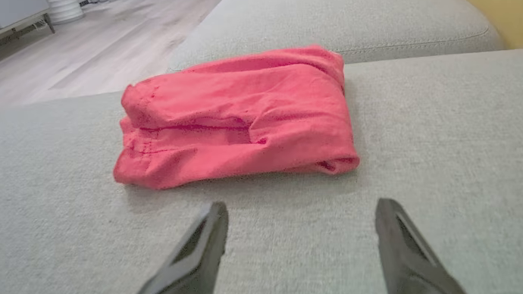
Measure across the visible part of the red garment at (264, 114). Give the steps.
Actual span ≈ 16.2 cm
Endpoints: (121, 127), (347, 108)
Apparent span = √((347 − 121)² + (127 − 108)²) = 227 px
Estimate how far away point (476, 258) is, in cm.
17.2
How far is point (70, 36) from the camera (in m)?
2.479
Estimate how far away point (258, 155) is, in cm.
20.8
